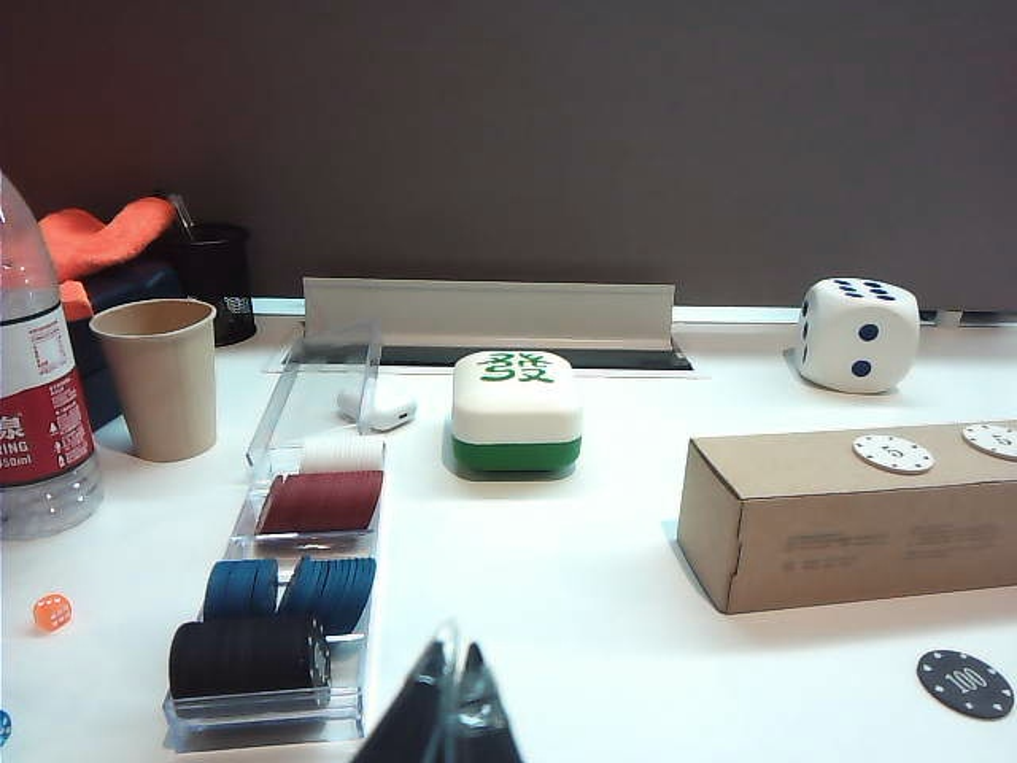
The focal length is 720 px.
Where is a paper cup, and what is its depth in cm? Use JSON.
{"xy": [154, 375], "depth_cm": 46.0}
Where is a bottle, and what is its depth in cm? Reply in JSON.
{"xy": [37, 399], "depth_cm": 38.0}
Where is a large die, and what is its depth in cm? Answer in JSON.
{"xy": [858, 334], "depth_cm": 60.3}
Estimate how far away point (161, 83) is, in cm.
65.4
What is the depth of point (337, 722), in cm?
29.9
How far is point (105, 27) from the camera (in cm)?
63.2
